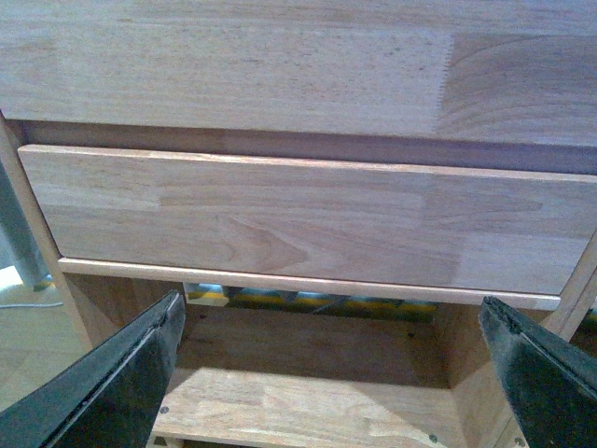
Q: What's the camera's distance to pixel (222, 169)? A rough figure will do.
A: Depth: 34 cm.
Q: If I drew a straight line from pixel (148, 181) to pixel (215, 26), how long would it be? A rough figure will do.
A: Just about 15 cm.
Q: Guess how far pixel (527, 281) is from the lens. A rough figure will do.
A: I'd estimate 38 cm.
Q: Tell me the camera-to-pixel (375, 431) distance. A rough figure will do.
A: 59 cm.
